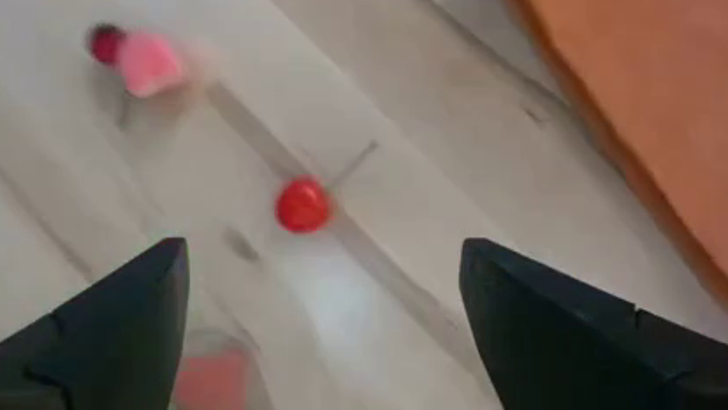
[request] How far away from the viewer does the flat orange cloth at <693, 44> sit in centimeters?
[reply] 24.3 centimetres.
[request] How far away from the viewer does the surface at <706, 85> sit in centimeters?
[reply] 24.4 centimetres.
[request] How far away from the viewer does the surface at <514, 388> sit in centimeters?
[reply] 9.5 centimetres.
